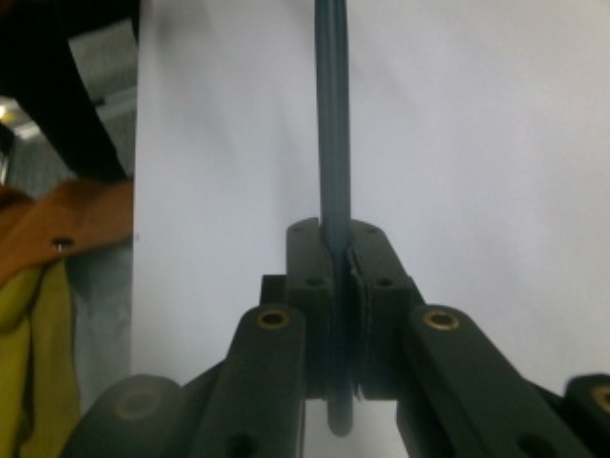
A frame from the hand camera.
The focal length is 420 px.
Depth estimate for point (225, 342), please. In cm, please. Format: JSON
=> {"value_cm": 17.7}
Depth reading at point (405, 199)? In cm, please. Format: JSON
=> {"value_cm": 19.5}
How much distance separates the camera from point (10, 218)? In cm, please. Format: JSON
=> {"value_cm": 32.2}
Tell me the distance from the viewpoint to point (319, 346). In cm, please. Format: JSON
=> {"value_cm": 7.6}
